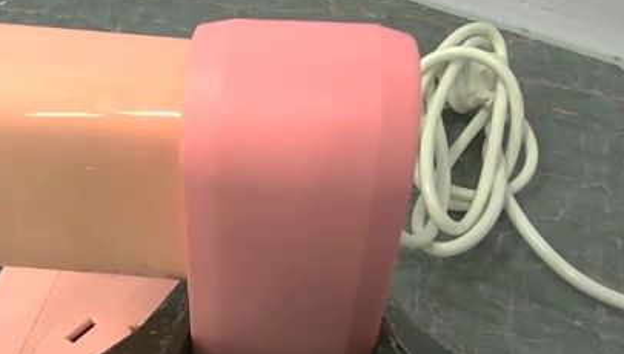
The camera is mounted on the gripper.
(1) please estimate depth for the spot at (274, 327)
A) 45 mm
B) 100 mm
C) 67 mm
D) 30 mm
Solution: B
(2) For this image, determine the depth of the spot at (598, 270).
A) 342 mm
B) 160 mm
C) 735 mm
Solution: A
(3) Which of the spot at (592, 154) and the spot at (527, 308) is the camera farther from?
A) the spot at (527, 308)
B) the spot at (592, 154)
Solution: B
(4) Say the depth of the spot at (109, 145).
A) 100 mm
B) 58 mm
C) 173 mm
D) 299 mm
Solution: A
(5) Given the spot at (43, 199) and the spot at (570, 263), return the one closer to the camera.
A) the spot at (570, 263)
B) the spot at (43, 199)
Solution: B
